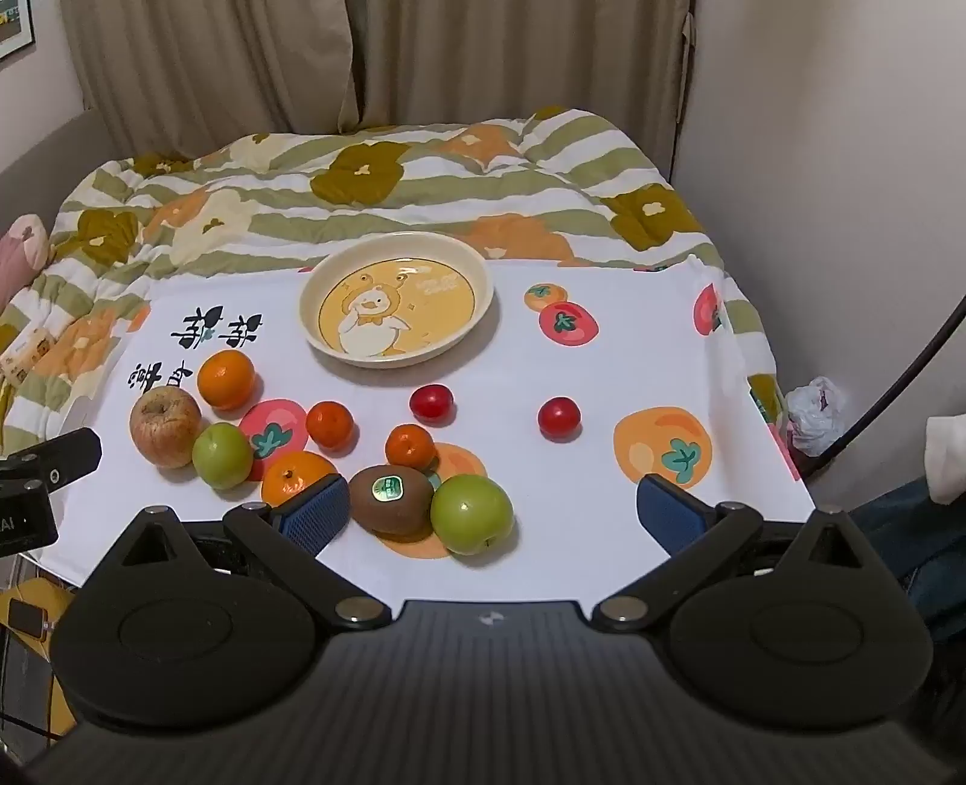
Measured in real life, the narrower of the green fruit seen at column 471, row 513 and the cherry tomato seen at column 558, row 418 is the cherry tomato.
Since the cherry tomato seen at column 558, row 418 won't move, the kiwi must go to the right in the image to meet it.
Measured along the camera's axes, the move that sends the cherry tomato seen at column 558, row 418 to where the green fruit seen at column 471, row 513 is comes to 65 mm left, 53 mm down and 73 mm back.
